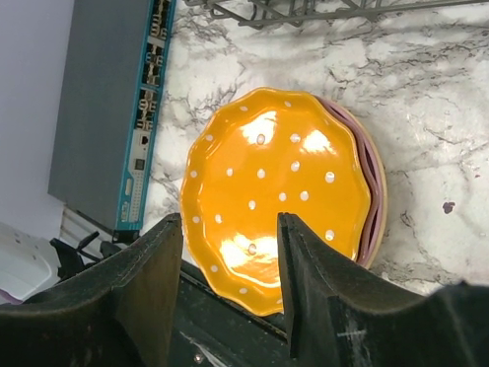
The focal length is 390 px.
Is the gripper's fingertip position short of the orange white-dotted plate located at (270,155) after moving 20 cm forward?
no
Based on the image, should the gripper go right or left to steer clear of the orange white-dotted plate located at (270,155)?
left
